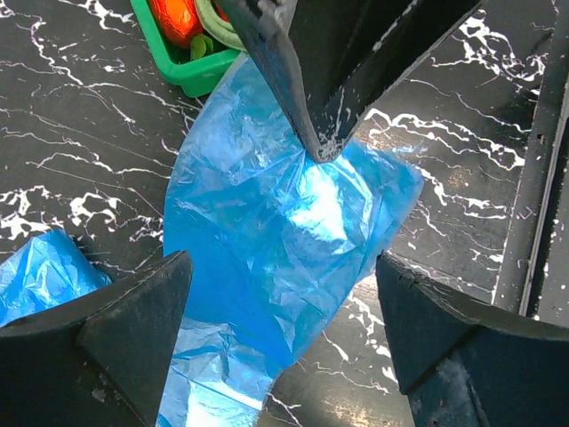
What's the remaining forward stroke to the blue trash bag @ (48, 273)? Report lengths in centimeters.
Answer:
~5.1 cm
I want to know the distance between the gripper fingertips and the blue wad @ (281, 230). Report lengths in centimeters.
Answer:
~1.3 cm
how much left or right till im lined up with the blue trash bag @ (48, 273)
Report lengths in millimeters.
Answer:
left 176 mm
